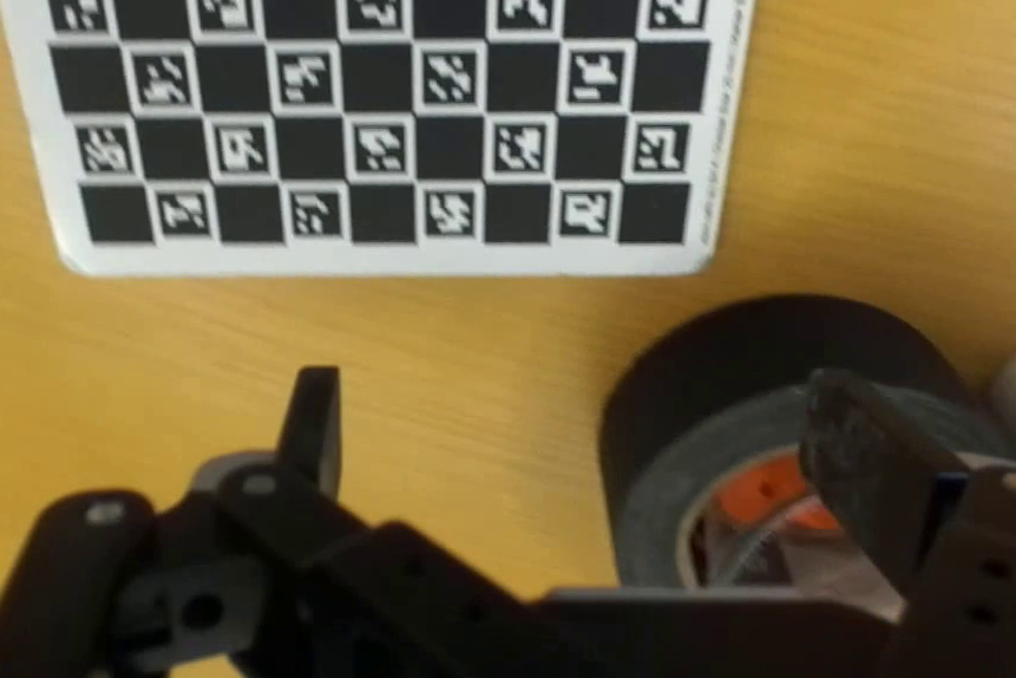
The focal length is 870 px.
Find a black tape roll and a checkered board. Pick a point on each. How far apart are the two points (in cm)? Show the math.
Black tape roll: pixel (705, 411), depth ≈ 24.3 cm
Checkered board: pixel (379, 53), depth ≈ 23.5 cm
Offset across the image ≈ 13.4 cm
Depth offset = 24.3 − 23.5 = 0.8 cm
Distance = √(offset across the image² + depth offset²) = √(13.4² + 0.8²) = 13.4 cm
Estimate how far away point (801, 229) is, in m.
0.261
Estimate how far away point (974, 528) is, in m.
0.099
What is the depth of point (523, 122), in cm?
24.2
